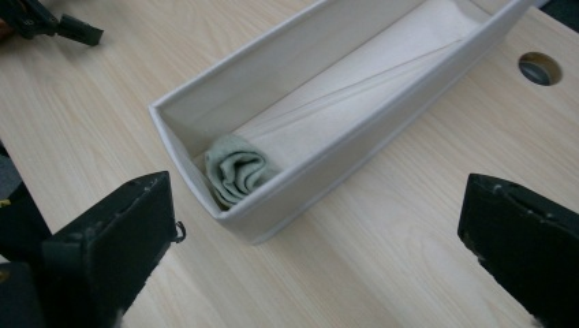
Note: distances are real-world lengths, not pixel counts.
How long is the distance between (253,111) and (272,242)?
12.8 cm

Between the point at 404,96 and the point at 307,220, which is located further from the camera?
the point at 307,220

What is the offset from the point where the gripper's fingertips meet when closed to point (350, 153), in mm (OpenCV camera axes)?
(39, -14, 121)

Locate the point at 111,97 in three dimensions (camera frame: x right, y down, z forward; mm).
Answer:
(-197, -73, 326)

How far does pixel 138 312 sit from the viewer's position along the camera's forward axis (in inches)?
9.71

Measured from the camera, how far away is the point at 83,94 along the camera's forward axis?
0.328 meters

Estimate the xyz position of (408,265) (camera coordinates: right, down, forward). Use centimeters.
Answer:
(10.6, 9.0, 26.1)

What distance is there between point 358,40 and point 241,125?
16.4 cm

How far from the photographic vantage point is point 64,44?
35.4 centimetres

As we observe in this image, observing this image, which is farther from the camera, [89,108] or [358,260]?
[89,108]

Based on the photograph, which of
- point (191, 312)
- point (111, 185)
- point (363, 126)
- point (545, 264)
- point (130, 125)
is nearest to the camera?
point (545, 264)

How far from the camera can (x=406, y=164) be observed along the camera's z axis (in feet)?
0.975

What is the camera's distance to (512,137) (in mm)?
310

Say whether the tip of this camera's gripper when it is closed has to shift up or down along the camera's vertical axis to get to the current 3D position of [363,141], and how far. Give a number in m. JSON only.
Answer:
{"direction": "up", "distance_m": 0.024}

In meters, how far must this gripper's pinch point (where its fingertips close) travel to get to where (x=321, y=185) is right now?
0.146

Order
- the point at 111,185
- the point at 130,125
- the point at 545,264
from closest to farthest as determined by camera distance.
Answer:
1. the point at 545,264
2. the point at 111,185
3. the point at 130,125

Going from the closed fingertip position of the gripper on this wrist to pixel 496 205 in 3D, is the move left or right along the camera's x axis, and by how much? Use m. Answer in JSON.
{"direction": "right", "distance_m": 0.043}

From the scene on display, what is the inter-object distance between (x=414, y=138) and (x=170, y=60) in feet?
0.948

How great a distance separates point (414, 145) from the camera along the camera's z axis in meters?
0.306

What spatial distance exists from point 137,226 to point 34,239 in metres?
0.374

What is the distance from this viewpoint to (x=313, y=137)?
0.302 meters

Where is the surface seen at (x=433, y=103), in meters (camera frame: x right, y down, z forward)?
(0.159, -0.066, 0.325)

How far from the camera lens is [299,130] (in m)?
0.304

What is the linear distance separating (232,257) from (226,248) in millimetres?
11

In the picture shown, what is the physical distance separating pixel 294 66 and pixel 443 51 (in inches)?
7.33

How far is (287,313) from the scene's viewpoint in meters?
0.246

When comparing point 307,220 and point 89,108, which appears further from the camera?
point 89,108
